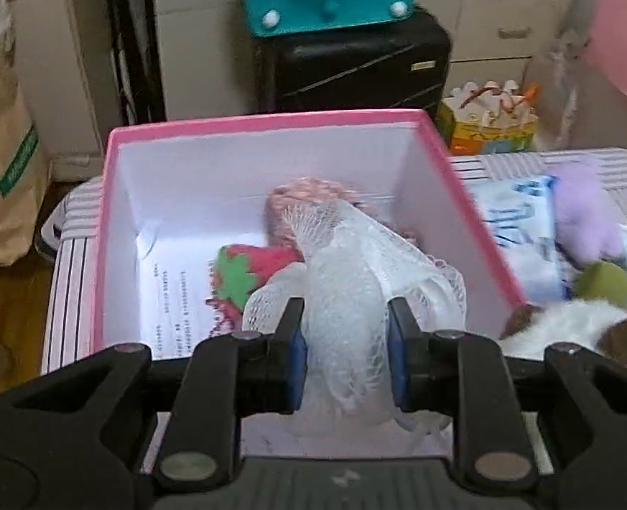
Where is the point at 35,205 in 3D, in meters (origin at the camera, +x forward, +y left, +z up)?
(0.979, 0.563, 0.086)

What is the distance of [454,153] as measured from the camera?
4.189ft

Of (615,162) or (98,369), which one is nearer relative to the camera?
(98,369)

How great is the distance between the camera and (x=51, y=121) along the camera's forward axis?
112.8 centimetres

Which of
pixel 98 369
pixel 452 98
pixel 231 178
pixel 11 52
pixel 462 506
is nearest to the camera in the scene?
pixel 462 506

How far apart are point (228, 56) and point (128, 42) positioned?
31.4 centimetres

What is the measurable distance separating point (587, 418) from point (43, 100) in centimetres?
126.6

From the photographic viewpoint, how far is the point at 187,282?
0.36 meters

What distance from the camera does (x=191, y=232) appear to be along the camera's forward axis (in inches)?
14.80

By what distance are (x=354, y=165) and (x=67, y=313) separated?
221mm

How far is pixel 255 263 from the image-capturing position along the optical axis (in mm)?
332

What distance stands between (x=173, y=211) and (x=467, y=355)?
296 millimetres

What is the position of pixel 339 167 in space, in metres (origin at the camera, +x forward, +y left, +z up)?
(0.356, -0.017, 0.058)

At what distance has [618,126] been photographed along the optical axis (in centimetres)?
107.7

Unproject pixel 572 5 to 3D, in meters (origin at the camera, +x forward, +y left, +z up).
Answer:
(1.135, -0.657, 0.618)

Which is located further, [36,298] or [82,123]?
[82,123]

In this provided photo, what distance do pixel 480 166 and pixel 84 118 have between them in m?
1.00

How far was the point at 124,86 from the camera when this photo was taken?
1.26 meters

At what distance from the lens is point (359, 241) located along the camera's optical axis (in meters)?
0.14

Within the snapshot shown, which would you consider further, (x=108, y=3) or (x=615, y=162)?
(x=108, y=3)

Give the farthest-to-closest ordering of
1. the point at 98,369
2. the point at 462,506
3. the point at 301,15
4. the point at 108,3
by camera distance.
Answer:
the point at 108,3 → the point at 301,15 → the point at 98,369 → the point at 462,506

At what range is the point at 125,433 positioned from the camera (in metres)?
0.08

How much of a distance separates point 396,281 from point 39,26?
1.11 m
